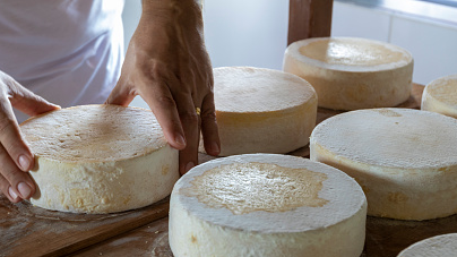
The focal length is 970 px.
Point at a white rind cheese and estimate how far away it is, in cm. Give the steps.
Location: (266, 222)
Edges: (171, 220), (363, 224)
Apparent size = √((363 − 171)² + (224 − 220)²) = 192 px
Physical size ≈ 16.2 cm
Depth = focal length × physical size / apparent size = 970 × 16.2 / 192 = 81.8 cm
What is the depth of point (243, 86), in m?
1.092
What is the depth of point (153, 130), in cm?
96.1
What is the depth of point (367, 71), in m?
1.127
